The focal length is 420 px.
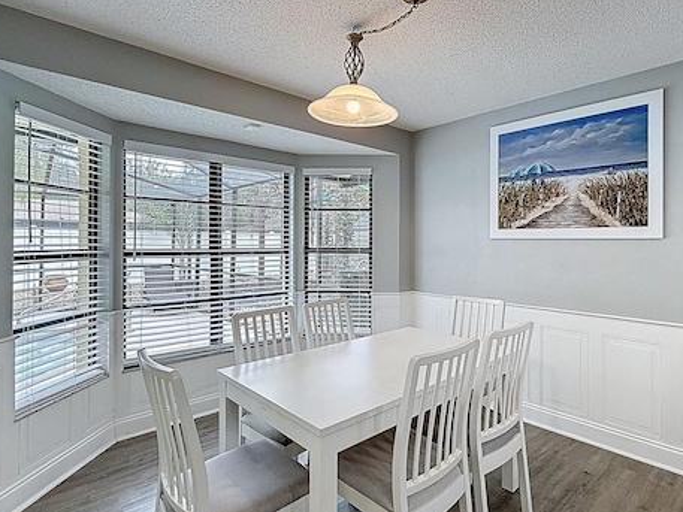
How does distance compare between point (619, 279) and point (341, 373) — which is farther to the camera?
point (619, 279)

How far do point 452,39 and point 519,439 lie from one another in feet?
7.43

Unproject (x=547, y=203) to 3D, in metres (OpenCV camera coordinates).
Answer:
(1.66, -0.42, 3.19)

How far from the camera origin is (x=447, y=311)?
4008 mm

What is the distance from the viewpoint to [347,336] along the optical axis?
310 centimetres

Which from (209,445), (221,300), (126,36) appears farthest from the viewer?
(221,300)

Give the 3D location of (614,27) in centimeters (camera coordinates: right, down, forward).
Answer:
(151, -126, 214)

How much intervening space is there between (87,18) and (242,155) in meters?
1.71

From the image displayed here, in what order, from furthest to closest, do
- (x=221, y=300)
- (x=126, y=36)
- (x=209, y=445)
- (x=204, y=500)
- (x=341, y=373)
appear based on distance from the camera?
(x=221, y=300)
(x=209, y=445)
(x=126, y=36)
(x=341, y=373)
(x=204, y=500)

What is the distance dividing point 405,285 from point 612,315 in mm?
1979

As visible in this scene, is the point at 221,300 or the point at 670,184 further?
the point at 221,300

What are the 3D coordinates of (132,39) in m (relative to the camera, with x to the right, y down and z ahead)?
(-1.20, -1.26, 2.55)

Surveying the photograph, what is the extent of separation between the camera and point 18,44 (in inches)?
89.9

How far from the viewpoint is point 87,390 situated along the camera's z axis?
3.09 meters

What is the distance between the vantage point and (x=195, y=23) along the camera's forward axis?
7.65 ft

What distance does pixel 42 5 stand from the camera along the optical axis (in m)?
2.23

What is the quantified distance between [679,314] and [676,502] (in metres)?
1.11

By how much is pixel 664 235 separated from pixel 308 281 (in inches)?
122

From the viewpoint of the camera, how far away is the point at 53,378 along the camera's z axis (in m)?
2.83

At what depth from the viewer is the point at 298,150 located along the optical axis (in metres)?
4.12

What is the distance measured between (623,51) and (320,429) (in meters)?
2.76

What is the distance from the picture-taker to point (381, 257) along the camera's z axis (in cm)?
435

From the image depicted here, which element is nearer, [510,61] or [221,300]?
[510,61]
